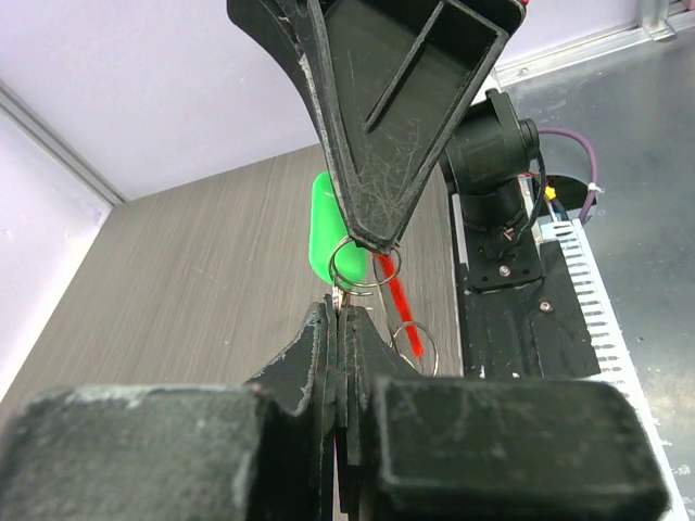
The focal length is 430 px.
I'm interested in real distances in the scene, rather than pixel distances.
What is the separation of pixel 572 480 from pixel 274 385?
0.057 metres

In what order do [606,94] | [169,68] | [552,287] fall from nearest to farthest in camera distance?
[552,287], [606,94], [169,68]

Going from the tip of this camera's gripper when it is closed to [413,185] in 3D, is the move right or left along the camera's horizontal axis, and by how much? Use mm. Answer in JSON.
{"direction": "right", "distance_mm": 22}

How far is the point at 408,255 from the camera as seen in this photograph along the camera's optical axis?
0.505 meters

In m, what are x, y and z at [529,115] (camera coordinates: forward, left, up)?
(0.562, -0.240, 0.196)

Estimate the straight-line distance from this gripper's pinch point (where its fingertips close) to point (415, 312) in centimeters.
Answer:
31.5

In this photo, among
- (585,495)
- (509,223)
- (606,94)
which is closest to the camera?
(585,495)

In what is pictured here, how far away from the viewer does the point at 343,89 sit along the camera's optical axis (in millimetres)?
127

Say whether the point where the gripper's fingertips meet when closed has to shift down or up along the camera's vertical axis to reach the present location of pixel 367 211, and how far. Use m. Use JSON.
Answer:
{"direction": "up", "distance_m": 0.033}

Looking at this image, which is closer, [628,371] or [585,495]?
[585,495]

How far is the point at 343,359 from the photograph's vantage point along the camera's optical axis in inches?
3.70

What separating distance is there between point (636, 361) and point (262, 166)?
0.623 m

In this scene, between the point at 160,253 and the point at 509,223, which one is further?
the point at 160,253

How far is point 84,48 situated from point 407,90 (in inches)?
29.45

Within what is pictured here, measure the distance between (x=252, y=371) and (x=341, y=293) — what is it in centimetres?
38.6

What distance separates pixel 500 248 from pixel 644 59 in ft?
1.136

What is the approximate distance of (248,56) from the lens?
2.158 feet

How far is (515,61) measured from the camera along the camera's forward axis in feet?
2.088

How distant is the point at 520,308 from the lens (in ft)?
1.336

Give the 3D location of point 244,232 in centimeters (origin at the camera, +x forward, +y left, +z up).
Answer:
(65.9, 16.0, 4.6)

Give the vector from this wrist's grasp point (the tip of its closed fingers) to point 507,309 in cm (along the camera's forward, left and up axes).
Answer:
(26.3, -15.8, -2.7)

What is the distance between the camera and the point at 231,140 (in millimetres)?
781

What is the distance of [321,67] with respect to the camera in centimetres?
12.7

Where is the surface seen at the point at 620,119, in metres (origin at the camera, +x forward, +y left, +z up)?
(0.498, -0.322, 0.169)

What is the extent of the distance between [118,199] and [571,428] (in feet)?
3.355

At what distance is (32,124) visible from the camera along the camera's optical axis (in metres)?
0.769

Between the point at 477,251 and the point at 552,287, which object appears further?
the point at 477,251
